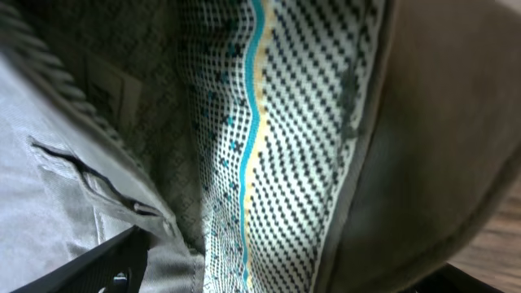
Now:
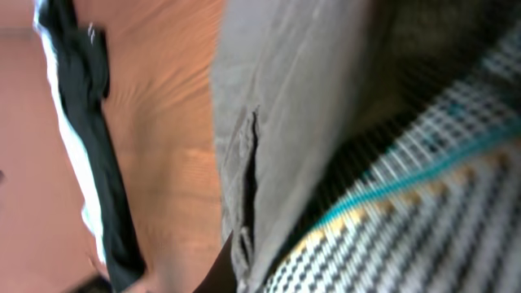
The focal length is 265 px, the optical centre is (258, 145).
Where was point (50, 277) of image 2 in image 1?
out of view
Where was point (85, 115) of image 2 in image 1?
out of view
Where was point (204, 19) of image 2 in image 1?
out of view
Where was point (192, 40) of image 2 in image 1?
out of view
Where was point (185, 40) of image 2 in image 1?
out of view
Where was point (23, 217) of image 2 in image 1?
out of view
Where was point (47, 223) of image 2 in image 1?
out of view
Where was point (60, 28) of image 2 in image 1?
out of view
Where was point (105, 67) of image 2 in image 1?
out of view
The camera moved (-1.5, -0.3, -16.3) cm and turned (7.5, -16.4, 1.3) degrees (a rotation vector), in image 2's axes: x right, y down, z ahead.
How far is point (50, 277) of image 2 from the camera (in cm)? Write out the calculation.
In image 1: out of view, so can't triangulate
Depth by eye: about 88.3 cm
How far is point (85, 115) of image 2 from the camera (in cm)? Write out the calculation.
In image 1: out of view, so can't triangulate
Depth by eye: about 57.0 cm
